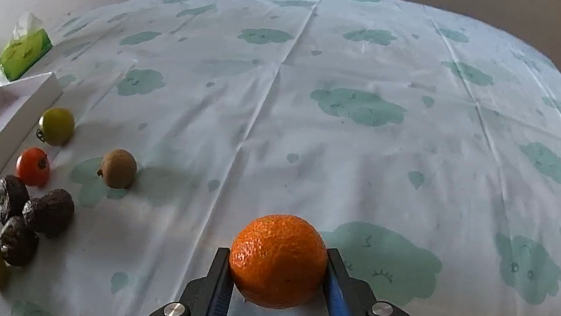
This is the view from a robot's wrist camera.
Before I do anything, I need to know how wide the orange at <277, 260> is. In inches, please. Digits only.
1.4
Measure the brown kiwi at <117, 169> to the orange at <277, 260>, straight line. In inches, please. Digits only.
4.6
